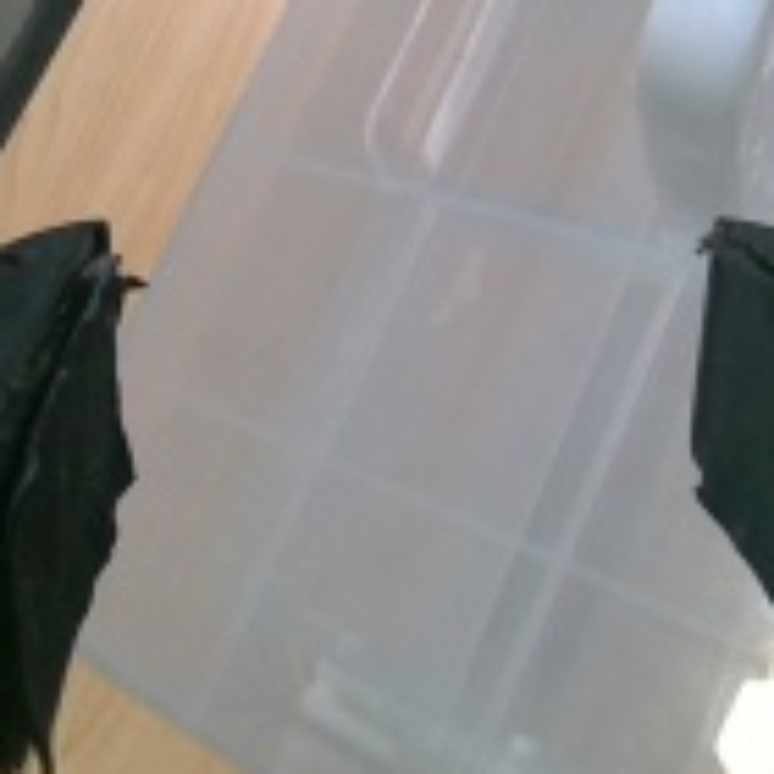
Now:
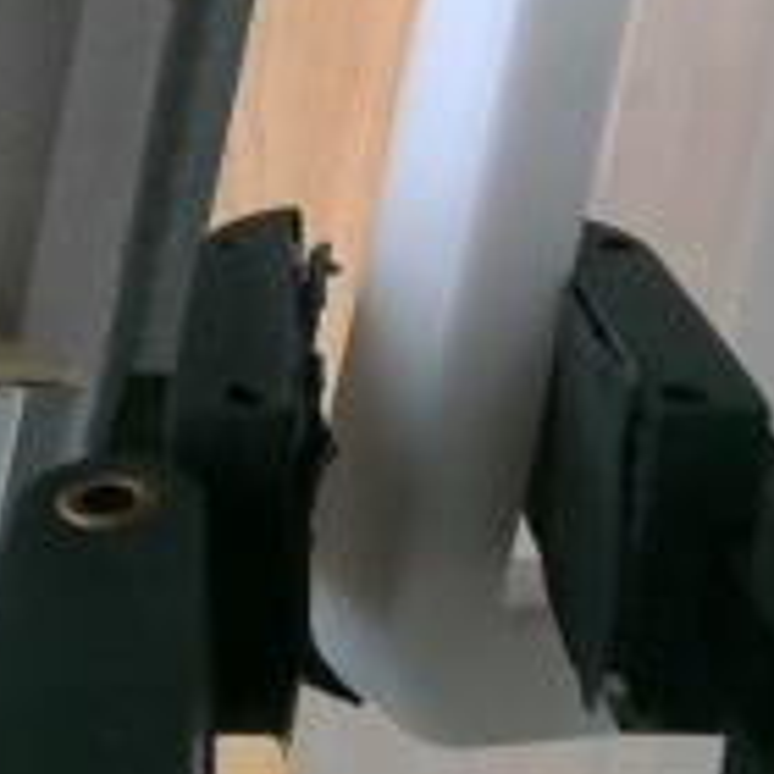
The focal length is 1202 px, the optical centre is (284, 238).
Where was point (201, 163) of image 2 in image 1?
out of view
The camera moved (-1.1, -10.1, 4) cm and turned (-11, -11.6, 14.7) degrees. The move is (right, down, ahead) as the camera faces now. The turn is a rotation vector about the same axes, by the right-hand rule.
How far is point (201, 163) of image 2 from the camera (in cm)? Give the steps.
Same point in image 1: out of view, so can't triangulate
Depth by eye ≈ 143.7 cm
